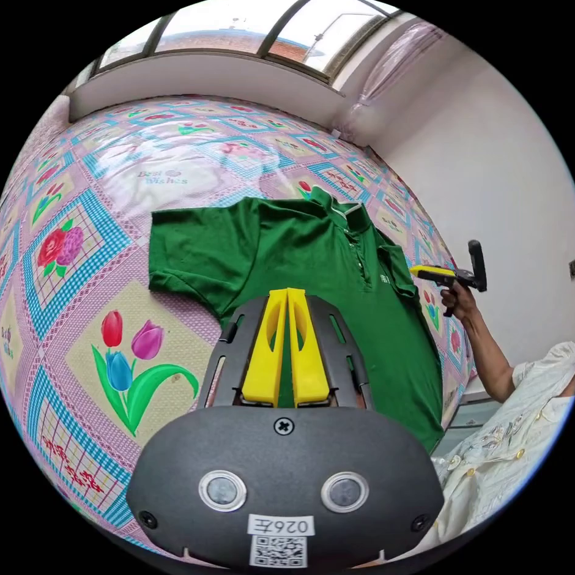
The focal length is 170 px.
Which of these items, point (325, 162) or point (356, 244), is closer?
point (356, 244)

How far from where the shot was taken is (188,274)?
20.7cm

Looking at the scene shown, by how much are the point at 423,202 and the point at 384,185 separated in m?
0.460

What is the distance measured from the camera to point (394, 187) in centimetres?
105.0

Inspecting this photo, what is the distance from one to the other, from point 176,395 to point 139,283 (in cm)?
15.9

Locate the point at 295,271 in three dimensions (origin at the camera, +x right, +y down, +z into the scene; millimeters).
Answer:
(15, -29, 304)

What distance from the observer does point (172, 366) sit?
16.8cm

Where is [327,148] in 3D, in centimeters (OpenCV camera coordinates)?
(22.7, -80.4, 78.6)

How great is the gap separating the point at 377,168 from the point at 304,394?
5.429ft

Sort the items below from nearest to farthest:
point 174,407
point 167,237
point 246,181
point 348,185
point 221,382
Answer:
point 221,382 → point 174,407 → point 167,237 → point 246,181 → point 348,185

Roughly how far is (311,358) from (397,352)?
0.364m

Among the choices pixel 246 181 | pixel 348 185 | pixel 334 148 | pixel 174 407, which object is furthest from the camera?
pixel 334 148

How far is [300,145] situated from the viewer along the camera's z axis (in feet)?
2.069

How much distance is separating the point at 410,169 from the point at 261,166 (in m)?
1.439

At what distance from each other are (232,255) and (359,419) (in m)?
0.268

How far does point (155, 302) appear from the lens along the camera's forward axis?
191mm

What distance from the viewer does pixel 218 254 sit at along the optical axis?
25.9 cm

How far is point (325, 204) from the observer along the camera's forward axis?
0.399 metres

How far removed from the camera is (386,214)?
647 millimetres

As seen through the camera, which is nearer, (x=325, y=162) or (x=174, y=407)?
(x=174, y=407)

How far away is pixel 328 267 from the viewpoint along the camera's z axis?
34.2cm

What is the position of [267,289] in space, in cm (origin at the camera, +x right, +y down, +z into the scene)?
(-3.1, 0.2, 26.6)

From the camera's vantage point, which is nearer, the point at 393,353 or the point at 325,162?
the point at 393,353
